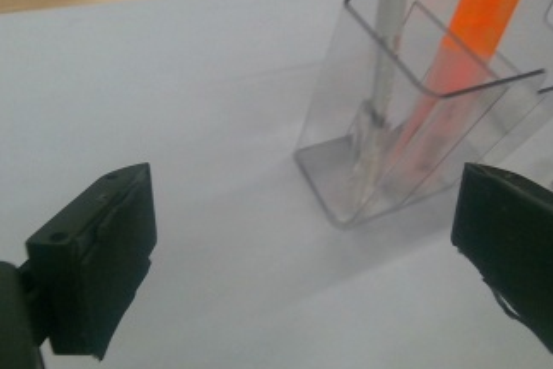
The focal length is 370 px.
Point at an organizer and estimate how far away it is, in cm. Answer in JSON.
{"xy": [468, 123], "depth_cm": 15.4}
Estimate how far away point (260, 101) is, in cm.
25.4
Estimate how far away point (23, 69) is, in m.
0.239
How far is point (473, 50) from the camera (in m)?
0.177
